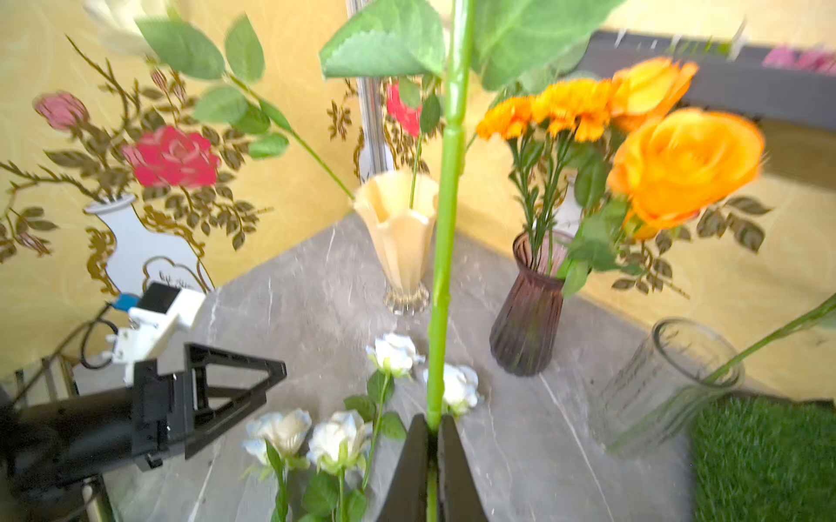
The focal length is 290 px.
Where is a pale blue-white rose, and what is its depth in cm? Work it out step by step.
Location: (393, 354)
Endpoints: (381, 338), (409, 371)
Size in the image = √((409 − 381)² + (371 − 338)²) = 43 px
True size ≈ 6.5 cm
Distance = focal length × true size / size in the image = 290 × 6.5 / 43 = 43.8 cm
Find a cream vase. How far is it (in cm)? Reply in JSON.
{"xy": [399, 225], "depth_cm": 41.0}
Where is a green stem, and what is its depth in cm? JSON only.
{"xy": [439, 289], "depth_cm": 8.8}
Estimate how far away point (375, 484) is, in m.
0.07
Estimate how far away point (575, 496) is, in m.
0.37
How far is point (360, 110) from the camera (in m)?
0.75
